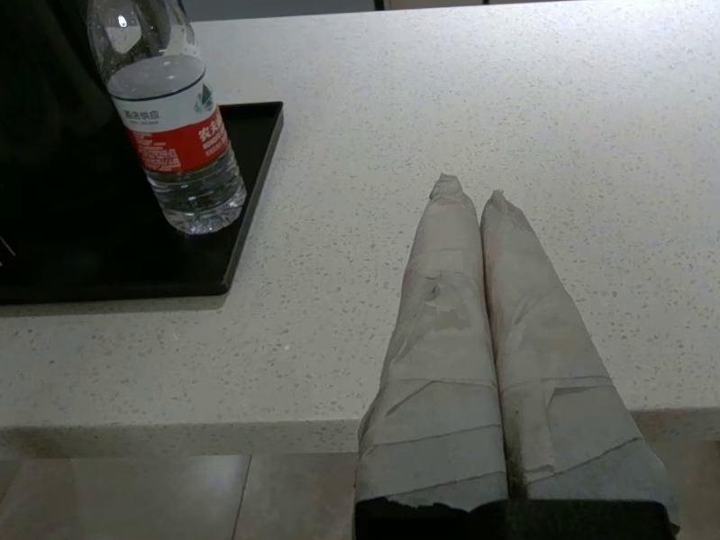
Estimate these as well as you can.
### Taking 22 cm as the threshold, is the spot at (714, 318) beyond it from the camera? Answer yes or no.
yes

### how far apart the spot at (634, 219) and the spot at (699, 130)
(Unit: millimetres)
139 mm

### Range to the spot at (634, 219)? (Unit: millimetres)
401 mm

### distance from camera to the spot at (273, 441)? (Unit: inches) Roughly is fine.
13 in

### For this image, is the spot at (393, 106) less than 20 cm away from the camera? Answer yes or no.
no

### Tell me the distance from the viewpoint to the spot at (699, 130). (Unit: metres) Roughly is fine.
0.46 m

